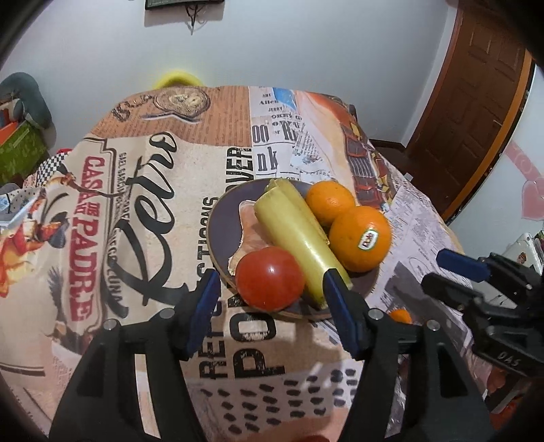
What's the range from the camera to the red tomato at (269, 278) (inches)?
about 5 inches
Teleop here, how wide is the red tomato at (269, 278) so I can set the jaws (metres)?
about 0.05 metres
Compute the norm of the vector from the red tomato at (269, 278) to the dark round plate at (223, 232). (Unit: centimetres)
about 9 centimetres
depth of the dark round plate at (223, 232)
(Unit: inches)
about 8 inches
